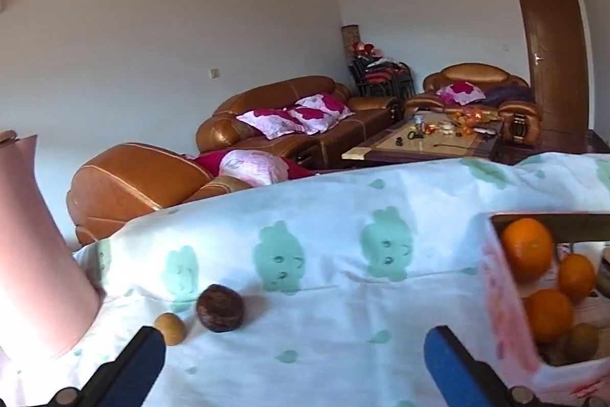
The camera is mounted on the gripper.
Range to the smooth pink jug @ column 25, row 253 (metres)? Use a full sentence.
In camera coordinates, the smooth pink jug @ column 25, row 253 has a depth of 0.205 m.

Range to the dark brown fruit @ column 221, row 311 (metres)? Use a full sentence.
In camera coordinates, the dark brown fruit @ column 221, row 311 has a depth of 0.224 m.

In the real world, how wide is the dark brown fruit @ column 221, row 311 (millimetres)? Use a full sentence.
The width across the dark brown fruit @ column 221, row 311 works out to 38 mm.

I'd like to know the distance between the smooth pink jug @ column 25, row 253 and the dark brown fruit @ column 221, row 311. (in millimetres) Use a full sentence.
Going straight from the smooth pink jug @ column 25, row 253 to the dark brown fruit @ column 221, row 311 covers 194 mm.

